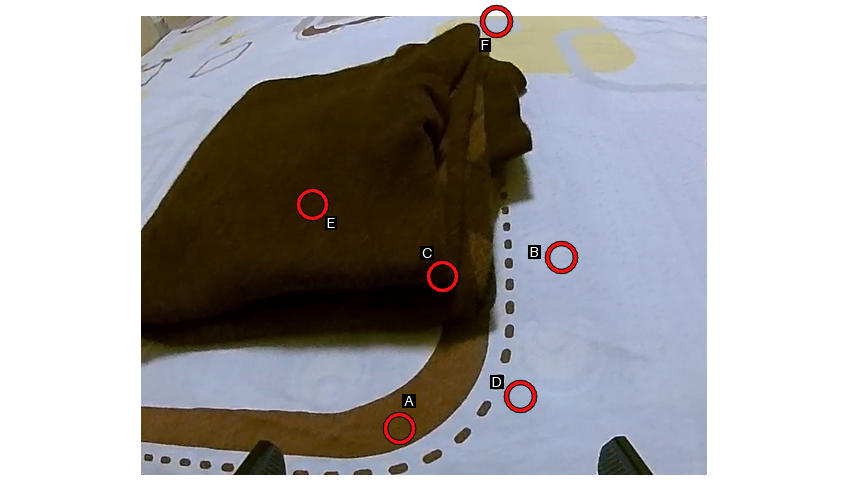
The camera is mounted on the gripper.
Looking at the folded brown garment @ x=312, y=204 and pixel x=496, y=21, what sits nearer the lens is the folded brown garment @ x=312, y=204.
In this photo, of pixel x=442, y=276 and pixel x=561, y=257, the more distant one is pixel x=561, y=257.
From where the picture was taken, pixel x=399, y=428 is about 0.150 m away.
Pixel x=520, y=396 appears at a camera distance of 0.148 m.
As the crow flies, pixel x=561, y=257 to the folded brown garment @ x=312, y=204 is 0.109 m.
